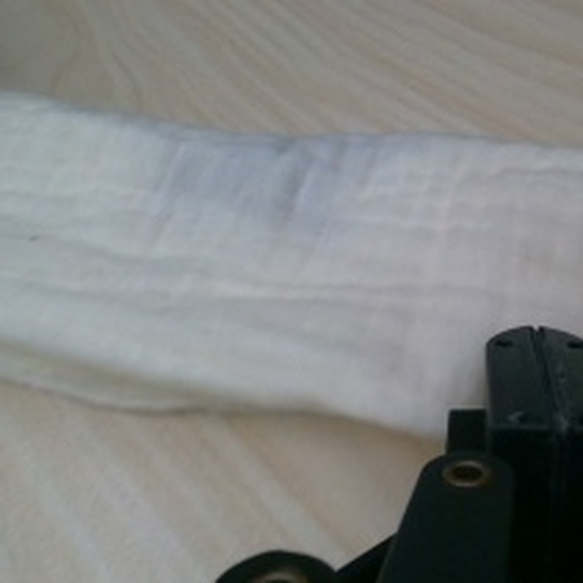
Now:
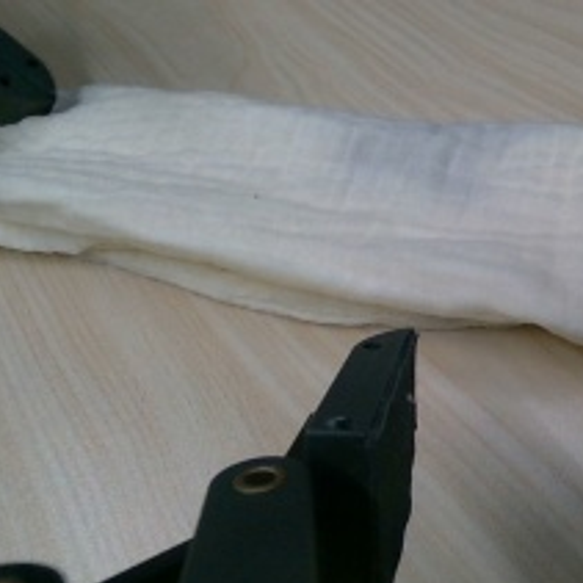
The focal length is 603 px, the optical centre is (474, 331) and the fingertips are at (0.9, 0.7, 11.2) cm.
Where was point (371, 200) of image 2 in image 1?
[190, 242]
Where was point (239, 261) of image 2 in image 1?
out of view
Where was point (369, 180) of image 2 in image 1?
[191, 215]
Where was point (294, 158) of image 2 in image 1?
[98, 184]
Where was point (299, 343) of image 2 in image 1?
[96, 437]
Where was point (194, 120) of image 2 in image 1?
out of view
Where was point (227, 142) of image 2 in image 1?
[16, 160]
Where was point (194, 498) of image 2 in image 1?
out of view
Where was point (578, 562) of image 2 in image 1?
out of view
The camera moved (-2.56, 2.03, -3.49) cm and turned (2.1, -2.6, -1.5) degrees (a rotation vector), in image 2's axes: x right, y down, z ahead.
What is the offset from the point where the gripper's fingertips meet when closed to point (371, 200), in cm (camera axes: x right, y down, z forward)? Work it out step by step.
Match in image 1: (190, 242)
Lens distortion: small
Without the rotation = (190, 242) rotated by (-2.1, 2.6, 1.5) degrees = (226, 259)
Disparity in x = 226 - 371 = -145 px
Pixels from centre = 226 - 474 = -248 px
Depth = (focal length * move right - pixels from centre * move ahead) / disparity = (603 * (-2.56) - (-248) * (-3.49)) / (-145) = (-1543.68 - 865.52) / (-145) = -2409.2 / (-145) = 16.6 cm
Right of the camera = (x - centre x) * depth / focal length = (371 - 474) * 16.6 / 603 = -2.8 cm
Down from the camera = (y - centre y) * depth / focal length = (200 - 331) * 16.6 / 603 = -3.6 cm
From the fingertips = (right, down, depth) - fingertips = (-2.8, -3.6, 16.6) - (0.9, 0.7, 11.2) = (-3.7, -4.3, 5.4) cm
Between the fingers? no
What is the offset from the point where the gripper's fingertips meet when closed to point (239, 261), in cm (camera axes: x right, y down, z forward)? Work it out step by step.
Match in image 1: out of view, so can't triangulate
Depth ≈ 16.5 cm
Right of the camera = (x - centre x) * depth / focal length = (239 - 474) * 16.5 / 603 = -6.4 cm
Down from the camera = (y - centre y) * depth / focal length = (261 - 331) * 16.5 / 603 = -1.9 cm
From the fingertips = (right, down, depth) - fingertips = (-6.4, -1.9, 16.5) - (0.9, 0.7, 11.2) = (-7.3, -2.6, 5.3) cm
Between the fingers? no
